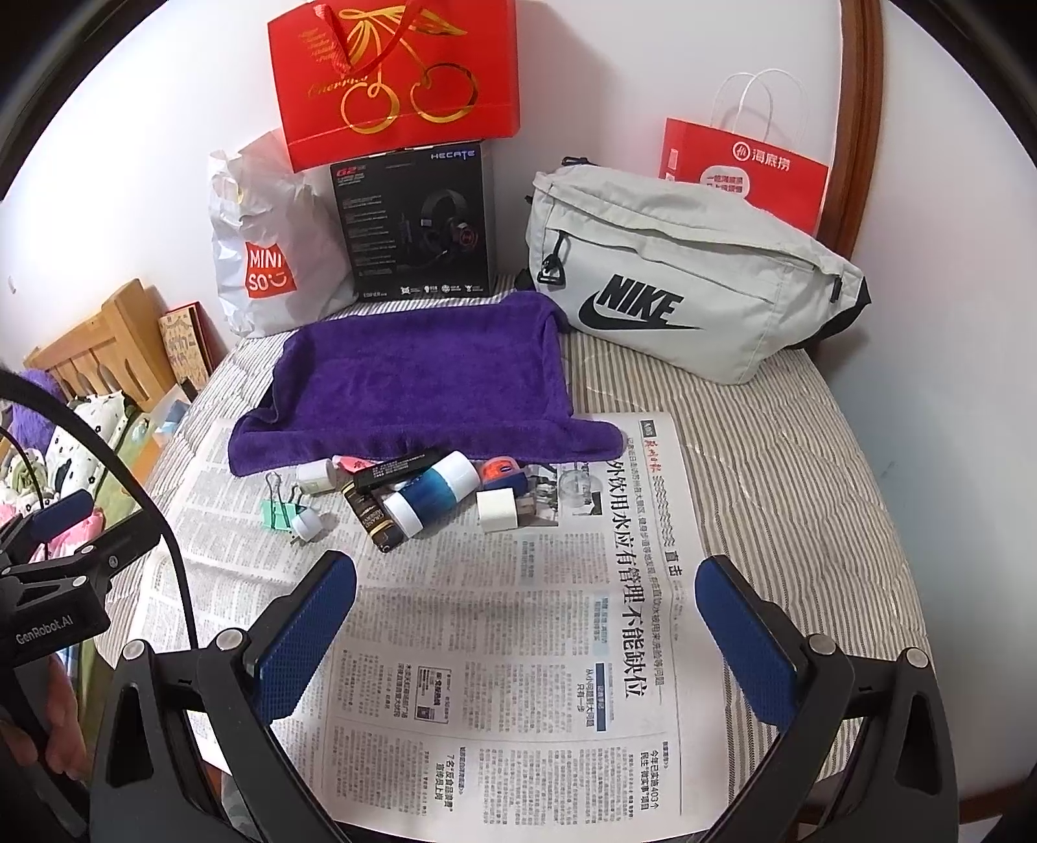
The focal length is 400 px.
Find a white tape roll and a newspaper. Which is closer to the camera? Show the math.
White tape roll: at (498, 513), depth ~ 29.7 cm
Newspaper: at (516, 683), depth ~ 23.1 cm
Comparison: 23.1 < 29.7
Closer to the camera: newspaper
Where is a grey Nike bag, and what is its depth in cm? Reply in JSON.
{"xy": [689, 276], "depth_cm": 37.1}
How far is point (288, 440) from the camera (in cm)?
34.0
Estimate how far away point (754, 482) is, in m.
0.335
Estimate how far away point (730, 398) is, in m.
0.415
